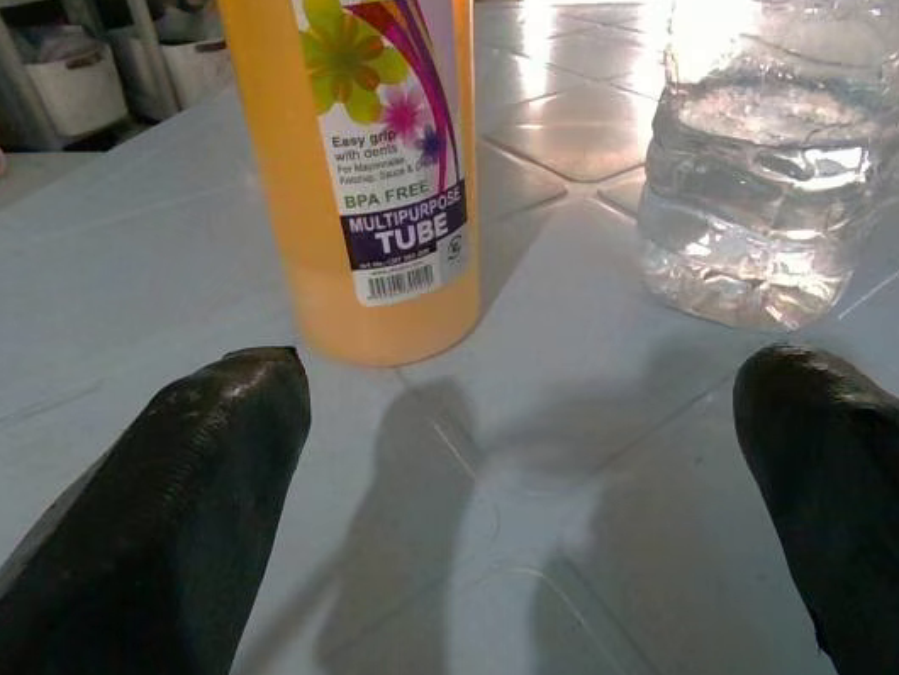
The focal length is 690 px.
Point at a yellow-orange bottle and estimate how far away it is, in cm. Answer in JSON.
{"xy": [348, 33], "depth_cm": 12.8}
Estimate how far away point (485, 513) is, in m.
0.139
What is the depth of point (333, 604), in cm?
12.3
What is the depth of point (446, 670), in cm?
11.2
